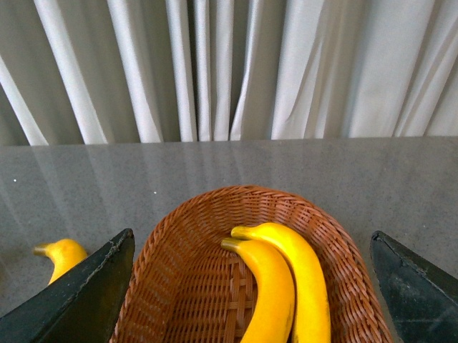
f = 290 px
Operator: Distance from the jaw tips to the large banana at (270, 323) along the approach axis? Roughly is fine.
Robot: 7 centimetres
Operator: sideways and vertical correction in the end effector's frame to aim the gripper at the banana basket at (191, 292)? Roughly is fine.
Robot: 5 centimetres left, 21 centimetres down
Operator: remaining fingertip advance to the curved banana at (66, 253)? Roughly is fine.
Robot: 18 centimetres
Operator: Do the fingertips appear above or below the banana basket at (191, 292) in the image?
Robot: above
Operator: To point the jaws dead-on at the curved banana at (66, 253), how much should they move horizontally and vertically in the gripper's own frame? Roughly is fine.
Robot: 21 centimetres left, 19 centimetres down
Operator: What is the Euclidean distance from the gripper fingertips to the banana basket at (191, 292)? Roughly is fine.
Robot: 26 centimetres
